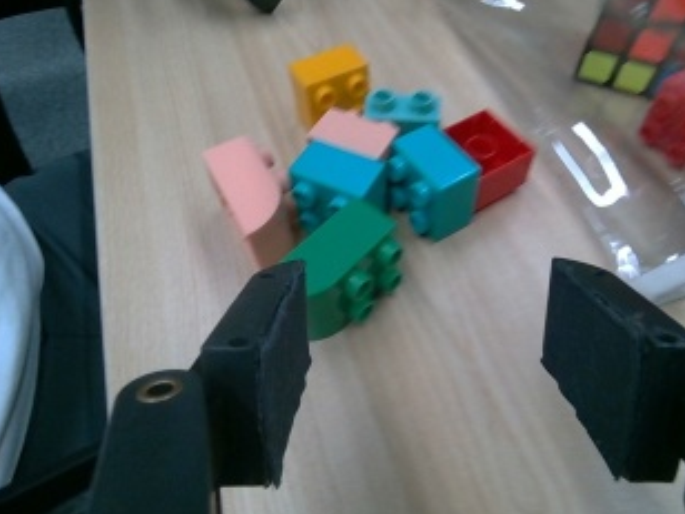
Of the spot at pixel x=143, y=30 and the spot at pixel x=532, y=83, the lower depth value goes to the spot at pixel x=532, y=83.
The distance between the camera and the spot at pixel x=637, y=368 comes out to 6.8cm.
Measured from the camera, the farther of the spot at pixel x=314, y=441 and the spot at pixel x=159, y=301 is the spot at pixel x=159, y=301.
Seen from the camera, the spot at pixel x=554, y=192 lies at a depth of 20.5cm.
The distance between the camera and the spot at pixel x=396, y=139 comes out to 18.9cm.
